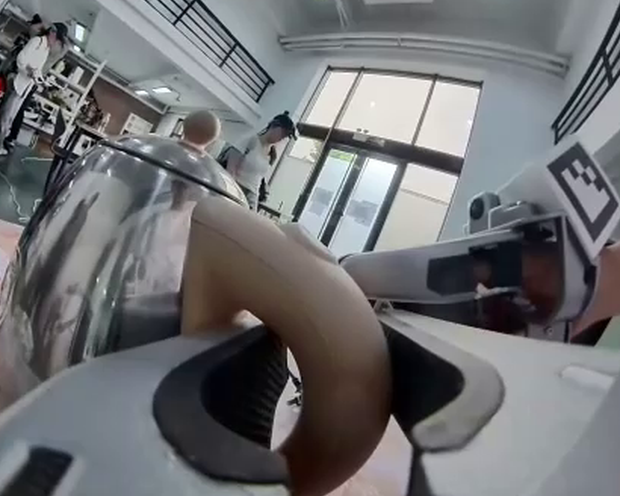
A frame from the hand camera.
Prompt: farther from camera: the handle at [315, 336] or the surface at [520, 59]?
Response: The surface at [520, 59].

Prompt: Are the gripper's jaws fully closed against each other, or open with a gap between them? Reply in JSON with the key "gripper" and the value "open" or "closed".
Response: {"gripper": "open"}

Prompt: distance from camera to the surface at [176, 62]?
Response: 9 ft.

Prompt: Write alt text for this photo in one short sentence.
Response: A wrist-camera view of a shiny metal kettle with a beige handle in a bright, high-ceilinged room.

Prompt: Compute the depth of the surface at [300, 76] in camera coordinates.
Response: 14 ft.

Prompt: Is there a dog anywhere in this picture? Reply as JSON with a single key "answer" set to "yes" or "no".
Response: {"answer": "no"}

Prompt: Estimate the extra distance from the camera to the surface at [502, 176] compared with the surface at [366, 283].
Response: 8 ft.

